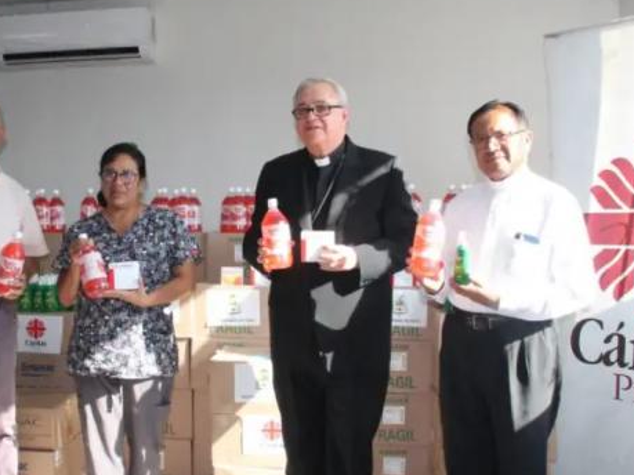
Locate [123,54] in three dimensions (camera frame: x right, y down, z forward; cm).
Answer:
(-119, -113, 375)

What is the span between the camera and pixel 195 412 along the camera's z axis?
270 centimetres

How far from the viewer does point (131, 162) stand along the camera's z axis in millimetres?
1862

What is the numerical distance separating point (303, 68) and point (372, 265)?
2364mm

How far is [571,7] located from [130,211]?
2.88 metres

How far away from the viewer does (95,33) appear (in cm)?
371

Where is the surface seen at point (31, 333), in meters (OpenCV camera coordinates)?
(-1.24, 0.42, 2.60)

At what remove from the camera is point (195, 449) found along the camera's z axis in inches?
107

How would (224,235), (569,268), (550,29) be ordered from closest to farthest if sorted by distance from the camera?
(569,268)
(224,235)
(550,29)

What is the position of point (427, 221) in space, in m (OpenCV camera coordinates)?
(0.28, -0.04, 1.66)

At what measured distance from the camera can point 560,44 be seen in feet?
8.33

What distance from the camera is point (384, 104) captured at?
378 centimetres

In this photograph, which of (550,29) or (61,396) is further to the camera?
(550,29)

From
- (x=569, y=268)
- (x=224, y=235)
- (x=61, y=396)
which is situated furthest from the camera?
(x=224, y=235)

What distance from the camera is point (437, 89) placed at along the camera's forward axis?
3.76 m

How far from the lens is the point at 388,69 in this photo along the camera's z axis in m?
3.76

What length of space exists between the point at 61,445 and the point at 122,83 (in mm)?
2411

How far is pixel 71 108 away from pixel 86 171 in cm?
42

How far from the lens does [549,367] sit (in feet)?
5.53

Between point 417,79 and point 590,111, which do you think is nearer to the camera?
point 590,111

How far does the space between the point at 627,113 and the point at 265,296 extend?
1.49 metres

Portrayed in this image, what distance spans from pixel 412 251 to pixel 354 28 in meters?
2.39

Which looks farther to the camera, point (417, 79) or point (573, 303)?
point (417, 79)
